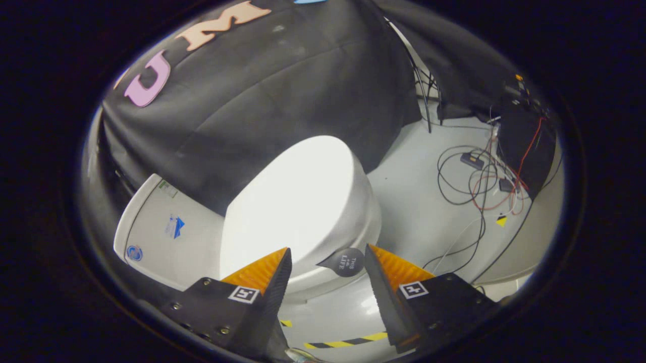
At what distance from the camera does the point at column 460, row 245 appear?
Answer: around 390mm
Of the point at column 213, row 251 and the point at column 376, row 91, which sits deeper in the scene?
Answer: the point at column 376, row 91
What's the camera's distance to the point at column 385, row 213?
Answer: around 640mm
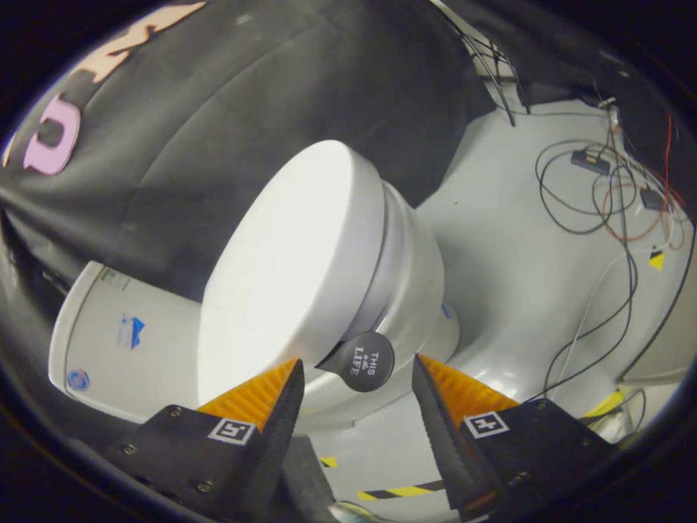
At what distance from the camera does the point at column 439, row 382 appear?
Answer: around 101mm
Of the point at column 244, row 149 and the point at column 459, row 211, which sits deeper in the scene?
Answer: the point at column 459, row 211
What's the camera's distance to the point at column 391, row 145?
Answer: around 586mm
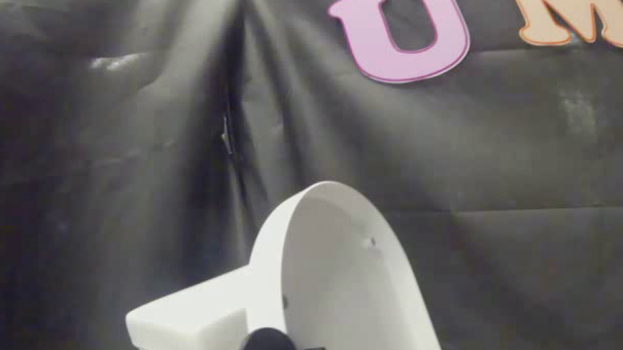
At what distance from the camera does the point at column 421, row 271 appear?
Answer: around 629mm
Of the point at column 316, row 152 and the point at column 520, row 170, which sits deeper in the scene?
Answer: the point at column 316, row 152
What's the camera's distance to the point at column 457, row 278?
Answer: around 590mm
